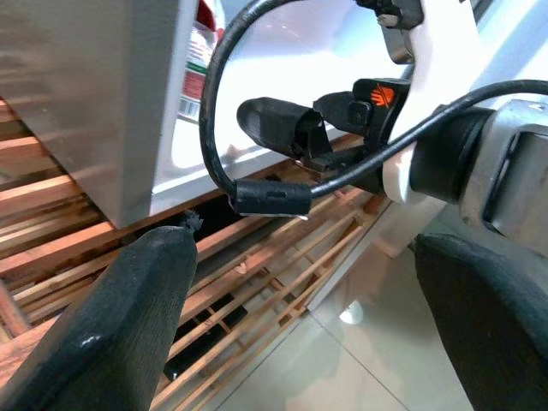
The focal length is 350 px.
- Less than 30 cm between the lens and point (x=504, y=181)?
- yep
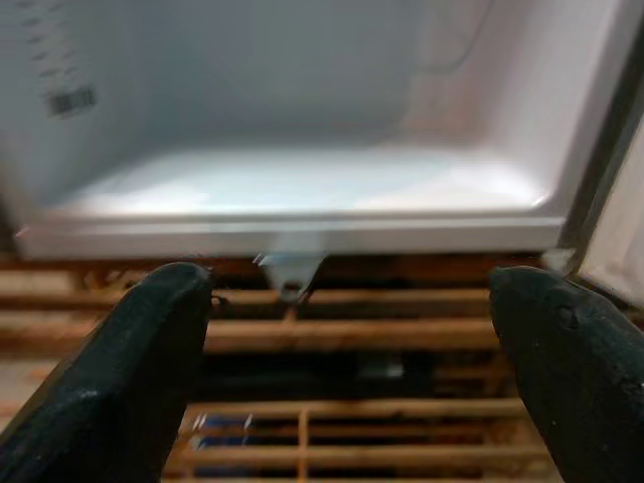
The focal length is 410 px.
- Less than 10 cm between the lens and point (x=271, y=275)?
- nope
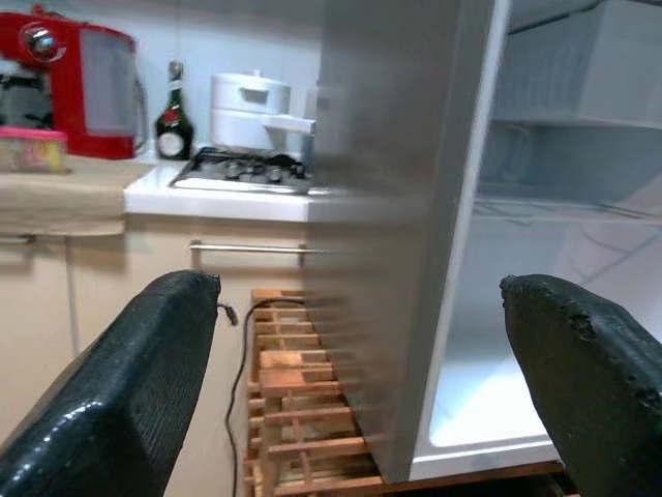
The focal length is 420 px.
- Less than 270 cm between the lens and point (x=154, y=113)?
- yep
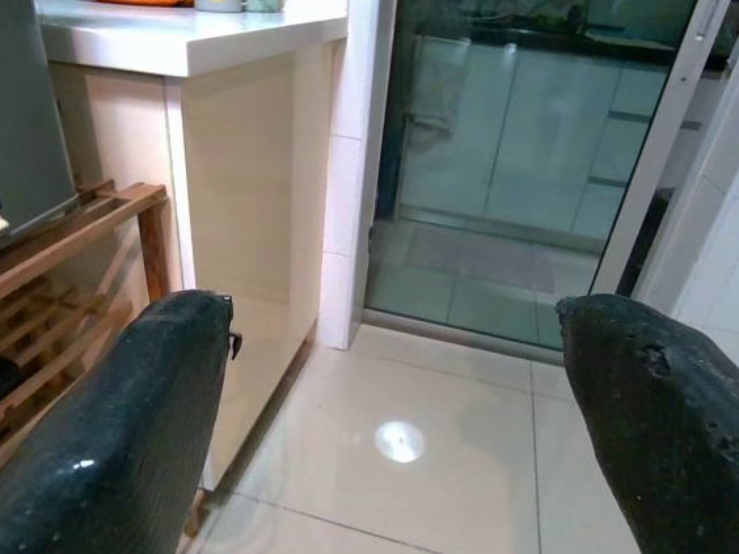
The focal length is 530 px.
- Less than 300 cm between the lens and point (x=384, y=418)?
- yep
